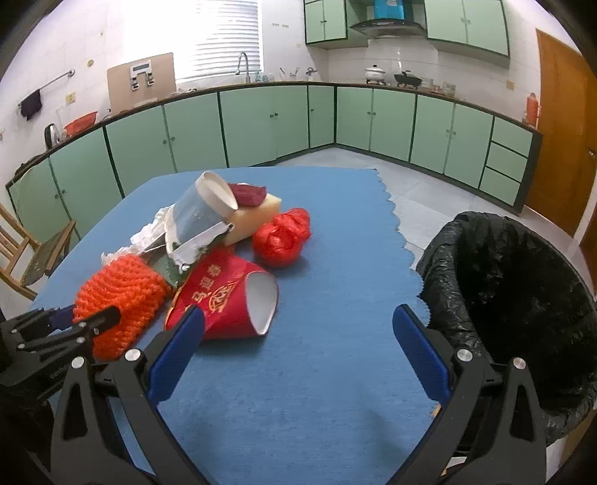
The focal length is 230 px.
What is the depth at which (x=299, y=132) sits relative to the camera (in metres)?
2.024

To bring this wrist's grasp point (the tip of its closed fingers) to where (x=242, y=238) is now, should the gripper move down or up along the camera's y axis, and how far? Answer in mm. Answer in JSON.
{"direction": "up", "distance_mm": 43}

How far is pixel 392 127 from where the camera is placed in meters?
1.836

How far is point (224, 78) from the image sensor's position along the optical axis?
5.374 feet

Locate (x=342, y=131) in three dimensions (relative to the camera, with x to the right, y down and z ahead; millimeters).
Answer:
(470, -1246, 2284)

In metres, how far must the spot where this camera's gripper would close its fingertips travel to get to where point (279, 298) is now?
0.081

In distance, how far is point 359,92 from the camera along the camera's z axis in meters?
1.876

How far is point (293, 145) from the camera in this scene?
2.060 meters

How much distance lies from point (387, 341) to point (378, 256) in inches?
4.06

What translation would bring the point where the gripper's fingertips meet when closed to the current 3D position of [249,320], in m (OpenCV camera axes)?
(-0.035, 0.014, 0.015)

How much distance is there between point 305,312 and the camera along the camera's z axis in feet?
0.634

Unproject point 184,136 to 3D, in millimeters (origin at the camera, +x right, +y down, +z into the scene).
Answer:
(-815, -761, 1342)

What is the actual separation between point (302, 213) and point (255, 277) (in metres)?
0.120

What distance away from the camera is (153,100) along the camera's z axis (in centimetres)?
116.2

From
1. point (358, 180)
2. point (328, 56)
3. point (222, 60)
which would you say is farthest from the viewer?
point (328, 56)

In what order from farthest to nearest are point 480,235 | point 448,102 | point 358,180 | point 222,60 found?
point 222,60 > point 448,102 > point 358,180 > point 480,235

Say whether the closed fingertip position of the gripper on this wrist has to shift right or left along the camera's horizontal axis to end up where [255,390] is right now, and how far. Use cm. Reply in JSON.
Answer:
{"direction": "left", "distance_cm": 3.3}

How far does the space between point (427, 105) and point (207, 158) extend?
6.149 feet

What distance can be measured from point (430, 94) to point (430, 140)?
0.434m

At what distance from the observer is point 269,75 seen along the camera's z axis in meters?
1.960

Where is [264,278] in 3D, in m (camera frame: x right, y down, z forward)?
(-0.027, 0.027, 0.173)

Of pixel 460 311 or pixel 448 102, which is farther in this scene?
pixel 448 102

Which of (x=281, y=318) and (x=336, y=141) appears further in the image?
(x=336, y=141)

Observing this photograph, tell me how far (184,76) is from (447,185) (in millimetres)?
2523

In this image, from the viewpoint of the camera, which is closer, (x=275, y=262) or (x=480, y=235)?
(x=275, y=262)

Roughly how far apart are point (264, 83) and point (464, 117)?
1664 mm

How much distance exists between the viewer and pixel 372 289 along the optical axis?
208mm
